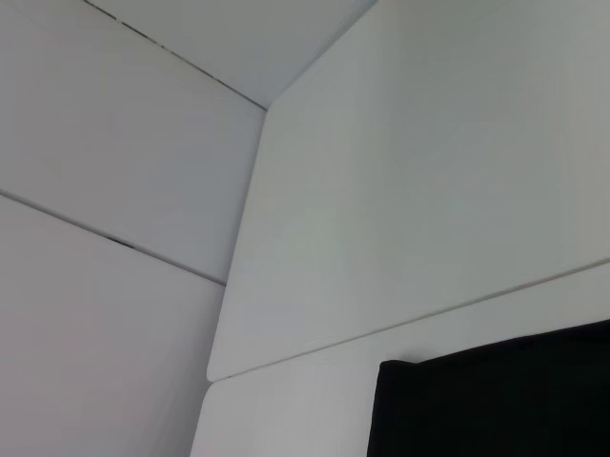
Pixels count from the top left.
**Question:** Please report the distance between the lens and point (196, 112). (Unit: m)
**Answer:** 1.064

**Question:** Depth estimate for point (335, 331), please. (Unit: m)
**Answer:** 0.664

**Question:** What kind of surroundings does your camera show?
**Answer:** Plain, pale panels with thin seams between them fill most of the view.

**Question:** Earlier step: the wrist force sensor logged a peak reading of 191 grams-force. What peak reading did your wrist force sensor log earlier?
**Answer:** 191 grams-force

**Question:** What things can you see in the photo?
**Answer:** There are smooth whitish panels with narrow gaps, and a dark, cloth-like item.

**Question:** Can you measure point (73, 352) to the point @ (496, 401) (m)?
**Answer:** 0.610

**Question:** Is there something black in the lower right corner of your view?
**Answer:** Yes, there is something black in the lower right corner.

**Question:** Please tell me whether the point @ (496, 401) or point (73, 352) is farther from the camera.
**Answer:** point (73, 352)

